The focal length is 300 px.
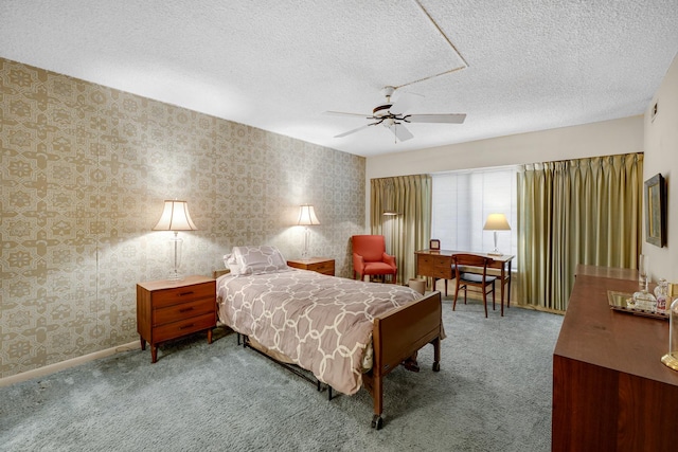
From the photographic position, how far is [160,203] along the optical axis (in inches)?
132

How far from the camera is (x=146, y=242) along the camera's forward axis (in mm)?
3240

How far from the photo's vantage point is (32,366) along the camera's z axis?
258 cm

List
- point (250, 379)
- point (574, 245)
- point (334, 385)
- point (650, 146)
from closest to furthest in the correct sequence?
1. point (334, 385)
2. point (250, 379)
3. point (650, 146)
4. point (574, 245)

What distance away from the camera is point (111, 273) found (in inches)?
118

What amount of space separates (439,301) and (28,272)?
138 inches

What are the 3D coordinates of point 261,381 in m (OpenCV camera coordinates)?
(-0.65, 1.29, 2.52)

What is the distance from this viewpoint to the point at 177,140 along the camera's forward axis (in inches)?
136

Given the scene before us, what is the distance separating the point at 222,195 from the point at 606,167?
485 cm

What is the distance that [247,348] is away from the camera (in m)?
3.14

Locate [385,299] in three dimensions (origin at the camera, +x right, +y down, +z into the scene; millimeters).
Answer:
(384, 609, 2529)

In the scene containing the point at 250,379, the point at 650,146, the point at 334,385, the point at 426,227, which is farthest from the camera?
the point at 426,227

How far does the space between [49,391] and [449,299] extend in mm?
4799

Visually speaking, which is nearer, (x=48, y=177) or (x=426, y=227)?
(x=48, y=177)

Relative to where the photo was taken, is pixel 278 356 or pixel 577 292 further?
pixel 278 356

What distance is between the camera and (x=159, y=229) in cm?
305

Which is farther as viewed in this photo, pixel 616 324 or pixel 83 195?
pixel 83 195

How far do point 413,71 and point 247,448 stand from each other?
299 centimetres

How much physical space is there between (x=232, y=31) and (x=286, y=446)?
270cm

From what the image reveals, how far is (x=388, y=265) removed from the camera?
531 cm

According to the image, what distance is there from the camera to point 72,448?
179cm

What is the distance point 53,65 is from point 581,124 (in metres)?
5.74

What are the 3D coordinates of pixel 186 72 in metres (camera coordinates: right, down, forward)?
(-1.34, -1.35, 2.67)
